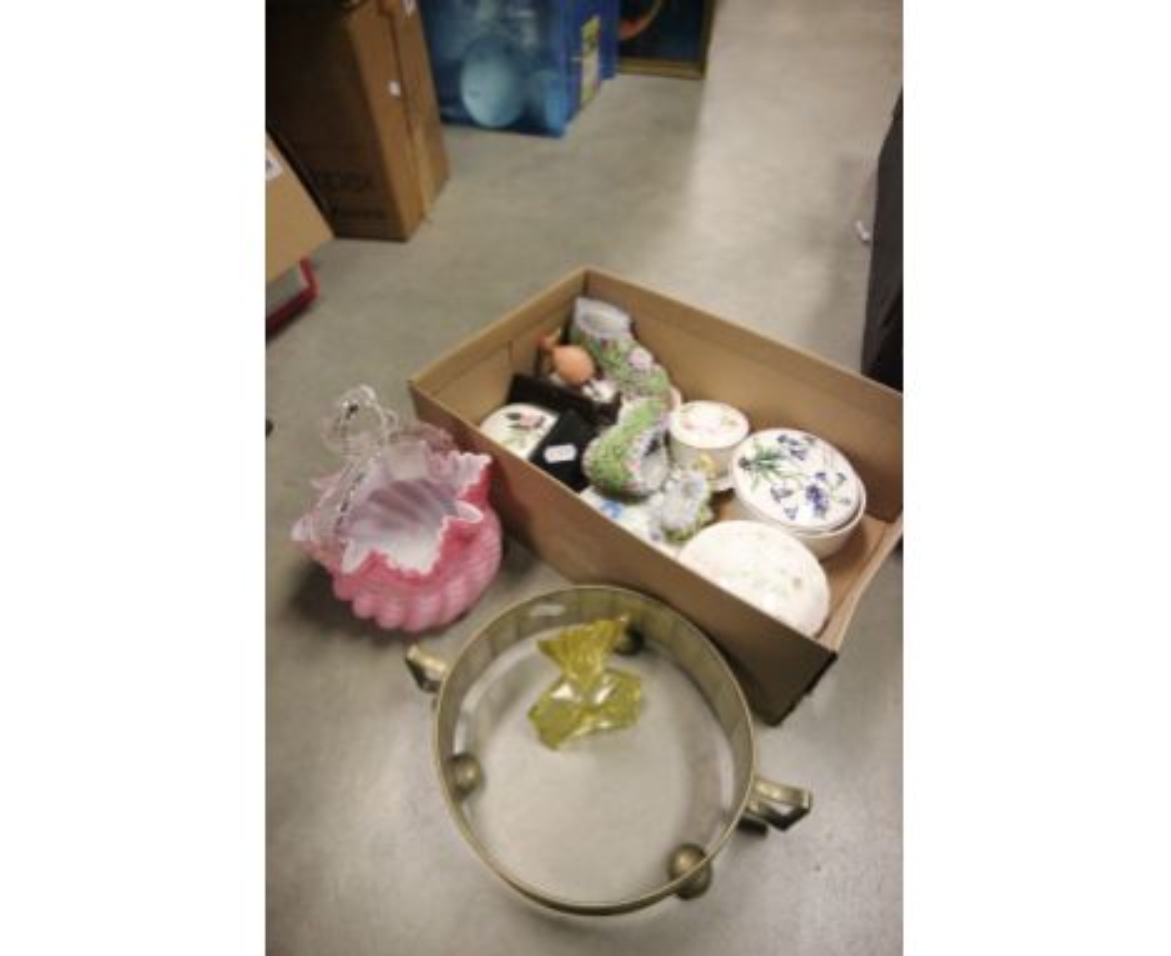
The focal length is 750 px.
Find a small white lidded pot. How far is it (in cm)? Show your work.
Position in the image: (799, 486)
Endpoints: (739, 446), (856, 526)
Size in pixels = √((856 − 739)² + (526 − 446)²) = 142 px
Physical size ≈ 11.8 cm
Depth = focal length × physical size ÷ size in pixels = 750 × 11.8 ÷ 142 = 62.3 cm
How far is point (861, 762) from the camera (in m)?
0.592
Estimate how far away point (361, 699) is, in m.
0.621
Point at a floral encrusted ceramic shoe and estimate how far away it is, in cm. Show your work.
Position in the image: (619, 349)
Endpoints: (576, 301), (666, 401)
Size in pixels = √((666 − 576)² + (401 − 301)²) = 135 px
Physical size ≈ 13.0 cm
Depth = focal length × physical size ÷ size in pixels = 750 × 13.0 ÷ 135 = 72.2 cm
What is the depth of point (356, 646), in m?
0.649
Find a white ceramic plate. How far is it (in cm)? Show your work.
Position in the image: (764, 571)
Endpoints: (699, 534), (826, 609)
Size in pixels = √((826 − 699)² + (609 − 534)²) = 147 px
Physical size ≈ 11.2 cm
Depth = focal length × physical size ÷ size in pixels = 750 × 11.2 ÷ 147 = 57.1 cm
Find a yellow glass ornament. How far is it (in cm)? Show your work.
Position in the image: (586, 684)
Endpoints: (554, 749), (611, 619)
Size in pixels = √((611 − 554)² + (749 − 619)²) = 142 px
Physical size ≈ 11.0 cm
Depth = focal length × physical size ÷ size in pixels = 750 × 11.0 ÷ 142 = 58.1 cm
